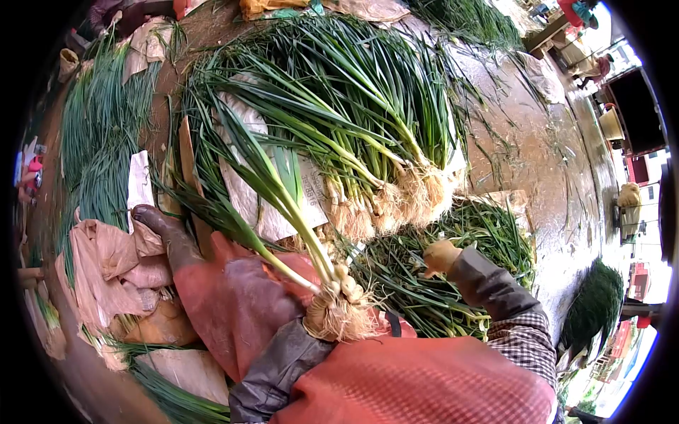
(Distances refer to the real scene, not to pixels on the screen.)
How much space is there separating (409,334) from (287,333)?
28.0 centimetres

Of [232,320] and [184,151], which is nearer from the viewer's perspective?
[232,320]

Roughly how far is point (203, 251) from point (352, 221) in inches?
19.52

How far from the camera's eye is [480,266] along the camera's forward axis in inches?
14.02

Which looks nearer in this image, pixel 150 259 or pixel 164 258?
pixel 150 259

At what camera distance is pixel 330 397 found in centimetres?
19.1

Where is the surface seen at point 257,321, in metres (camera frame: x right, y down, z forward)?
(-0.157, 0.194, 0.333)

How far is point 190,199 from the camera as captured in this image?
0.621 meters

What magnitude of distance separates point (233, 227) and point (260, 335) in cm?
24.6

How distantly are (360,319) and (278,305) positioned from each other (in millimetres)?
151

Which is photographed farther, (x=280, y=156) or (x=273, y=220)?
(x=273, y=220)

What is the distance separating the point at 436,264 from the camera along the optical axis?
46.5cm

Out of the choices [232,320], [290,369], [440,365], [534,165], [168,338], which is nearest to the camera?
[440,365]

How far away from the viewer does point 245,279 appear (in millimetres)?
339

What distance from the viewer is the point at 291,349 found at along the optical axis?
0.283 meters

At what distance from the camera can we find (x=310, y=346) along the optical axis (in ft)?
0.950

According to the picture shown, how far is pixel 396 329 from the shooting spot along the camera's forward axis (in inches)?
15.05

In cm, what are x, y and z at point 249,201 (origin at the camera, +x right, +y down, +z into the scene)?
(-25.9, -3.2, 54.9)

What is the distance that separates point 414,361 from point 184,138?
86.1cm

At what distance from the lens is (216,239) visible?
0.440 m

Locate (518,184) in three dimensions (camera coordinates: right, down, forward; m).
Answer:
(0.969, -0.163, 0.928)

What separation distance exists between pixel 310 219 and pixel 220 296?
31.9cm

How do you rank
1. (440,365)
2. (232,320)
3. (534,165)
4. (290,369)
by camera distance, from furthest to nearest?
(534,165)
(232,320)
(290,369)
(440,365)
